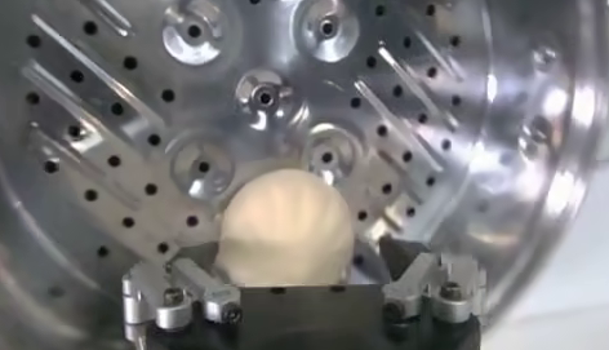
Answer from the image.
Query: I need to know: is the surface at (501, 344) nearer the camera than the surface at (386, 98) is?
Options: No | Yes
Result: No
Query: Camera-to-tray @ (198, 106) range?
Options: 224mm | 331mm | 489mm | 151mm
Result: 224mm
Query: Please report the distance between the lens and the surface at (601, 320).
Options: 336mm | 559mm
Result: 559mm
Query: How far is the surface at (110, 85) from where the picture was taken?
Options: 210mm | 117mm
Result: 210mm
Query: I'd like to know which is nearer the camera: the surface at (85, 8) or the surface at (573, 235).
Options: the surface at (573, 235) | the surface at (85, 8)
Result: the surface at (85, 8)
